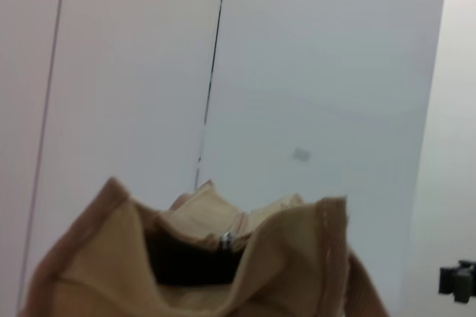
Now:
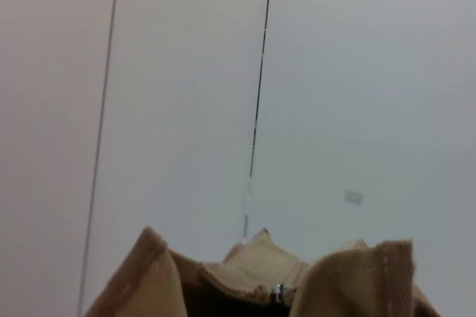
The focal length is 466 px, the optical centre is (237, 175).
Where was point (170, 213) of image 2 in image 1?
[121, 165]
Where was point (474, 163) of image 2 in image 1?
[413, 127]
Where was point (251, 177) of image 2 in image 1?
[203, 133]
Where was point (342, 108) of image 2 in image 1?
[294, 68]
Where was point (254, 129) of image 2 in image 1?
[208, 85]
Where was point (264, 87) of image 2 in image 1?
[220, 43]
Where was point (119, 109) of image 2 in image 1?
[68, 57]
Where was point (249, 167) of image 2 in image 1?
[202, 123]
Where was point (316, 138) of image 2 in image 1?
[268, 97]
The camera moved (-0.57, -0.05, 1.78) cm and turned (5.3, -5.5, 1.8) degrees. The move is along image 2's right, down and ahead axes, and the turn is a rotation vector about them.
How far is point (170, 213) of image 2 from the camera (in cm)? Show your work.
Same point in image 1: (121, 165)
Lens distortion: small
Without the rotation = (121, 165) rotated by (-5.3, 5.5, -1.8) degrees = (168, 211)
Shift in x = 168 − 170 = -2 px, too small to triangulate
Depth by eye ≈ 66.9 cm
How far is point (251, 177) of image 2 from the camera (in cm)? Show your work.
Same point in image 1: (203, 133)
Lens distortion: small
Without the rotation = (203, 133) rotated by (-5.3, 5.5, -1.8) degrees = (247, 177)
Shift in x = 247 − 251 = -4 px, too small to triangulate
Depth by eye ≈ 88.1 cm
